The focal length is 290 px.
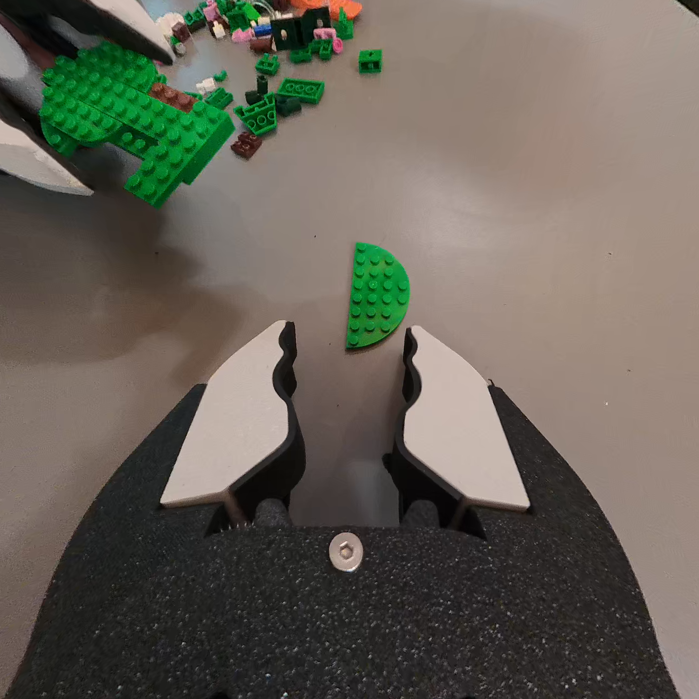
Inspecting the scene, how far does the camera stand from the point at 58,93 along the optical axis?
5.08 inches

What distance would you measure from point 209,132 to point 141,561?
0.449 ft

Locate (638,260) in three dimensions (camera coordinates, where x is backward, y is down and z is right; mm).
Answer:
(-149, -45, 147)

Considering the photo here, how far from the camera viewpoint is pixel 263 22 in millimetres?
238

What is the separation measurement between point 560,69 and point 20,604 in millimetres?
426

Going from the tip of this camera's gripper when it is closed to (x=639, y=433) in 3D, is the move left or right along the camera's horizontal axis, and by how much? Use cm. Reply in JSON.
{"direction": "right", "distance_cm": 12.6}

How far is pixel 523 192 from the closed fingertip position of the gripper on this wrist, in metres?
0.131

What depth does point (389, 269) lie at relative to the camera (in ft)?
0.530

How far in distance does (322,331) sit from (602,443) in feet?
0.459

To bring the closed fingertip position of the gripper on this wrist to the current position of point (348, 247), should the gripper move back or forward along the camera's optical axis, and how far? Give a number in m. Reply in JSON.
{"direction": "forward", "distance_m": 0.031}

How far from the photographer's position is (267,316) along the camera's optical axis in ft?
0.552

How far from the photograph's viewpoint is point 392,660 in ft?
0.127

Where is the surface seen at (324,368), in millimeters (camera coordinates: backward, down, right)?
(-155, 10, -13)

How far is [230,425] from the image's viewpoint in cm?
7.7

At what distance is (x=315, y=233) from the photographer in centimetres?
18.0

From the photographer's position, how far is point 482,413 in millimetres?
81

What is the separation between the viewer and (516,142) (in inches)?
7.05

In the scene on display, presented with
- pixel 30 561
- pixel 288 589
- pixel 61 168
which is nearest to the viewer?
pixel 288 589

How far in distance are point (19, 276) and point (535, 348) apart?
0.326 meters

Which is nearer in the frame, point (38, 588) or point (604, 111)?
point (38, 588)

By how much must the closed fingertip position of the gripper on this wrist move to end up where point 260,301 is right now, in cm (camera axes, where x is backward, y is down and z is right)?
(-2.8, -1.8, -5.2)

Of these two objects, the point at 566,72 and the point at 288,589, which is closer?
the point at 288,589

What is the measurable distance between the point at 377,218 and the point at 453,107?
0.097 m

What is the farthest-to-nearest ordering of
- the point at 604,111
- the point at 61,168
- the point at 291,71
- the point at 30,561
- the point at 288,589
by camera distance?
the point at 291,71
the point at 604,111
the point at 30,561
the point at 61,168
the point at 288,589

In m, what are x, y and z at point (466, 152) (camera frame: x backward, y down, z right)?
(-0.182, -0.122, 0.072)

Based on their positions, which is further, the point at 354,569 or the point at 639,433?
the point at 639,433
